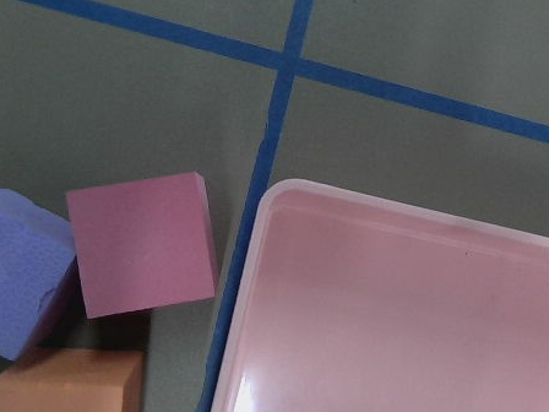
Along the viewing direction, how far away is pixel [174, 48]? Answer: Close to 31 centimetres.
Compute the depth of pixel [134, 358] in camera coordinates. Answer: I'd estimate 30 centimetres.
How far do you reckon pixel [174, 48] is from pixel [134, 358]? Answer: It comes to 17 centimetres.
Can you estimate how far pixel [494, 144] is from pixel [224, 14]? Answer: About 17 centimetres, straight-line.
